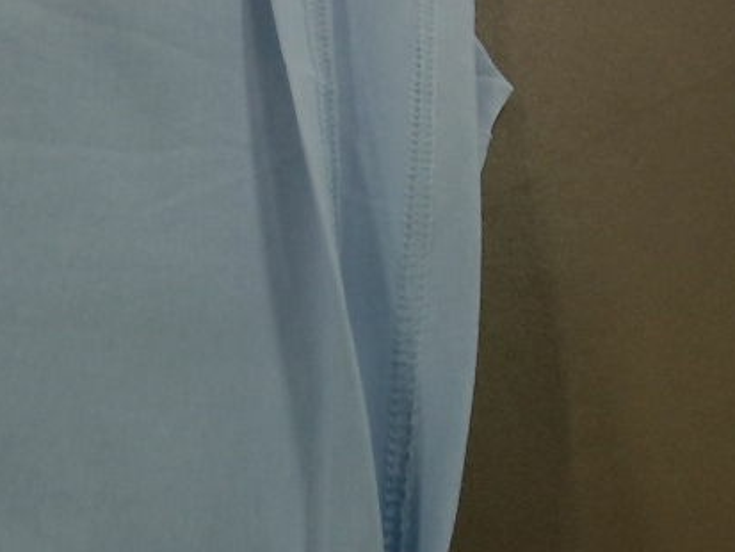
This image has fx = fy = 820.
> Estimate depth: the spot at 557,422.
It's roughly 8.2 in from the lens.
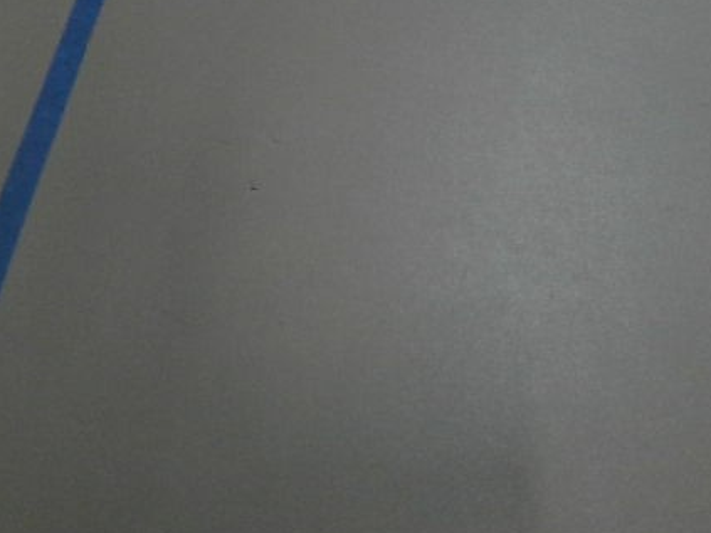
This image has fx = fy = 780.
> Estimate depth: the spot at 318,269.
It's roughly 10.3 in from the lens.
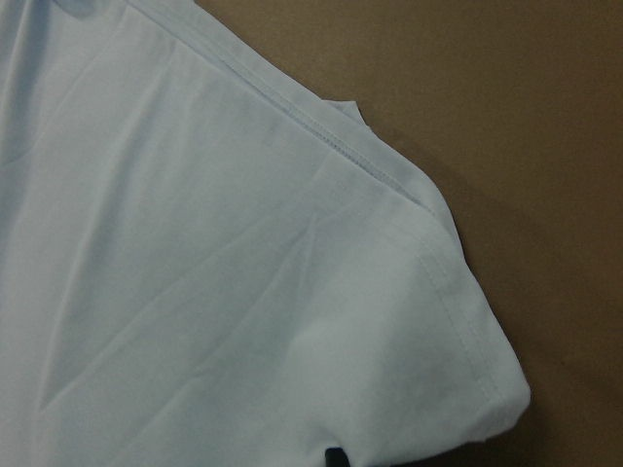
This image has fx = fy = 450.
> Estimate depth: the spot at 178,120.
It's roughly 12.1 in from the lens.
